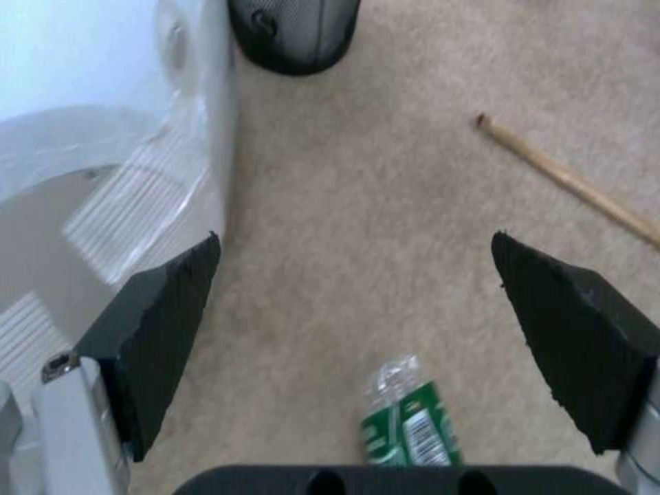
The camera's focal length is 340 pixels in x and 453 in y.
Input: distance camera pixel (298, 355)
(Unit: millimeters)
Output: 299 mm.
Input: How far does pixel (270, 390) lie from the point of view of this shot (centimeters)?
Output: 28.4 cm.
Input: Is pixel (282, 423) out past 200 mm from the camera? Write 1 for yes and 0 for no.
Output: 1
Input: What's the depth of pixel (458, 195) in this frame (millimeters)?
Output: 389 mm.
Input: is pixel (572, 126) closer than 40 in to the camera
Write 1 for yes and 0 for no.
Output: 1
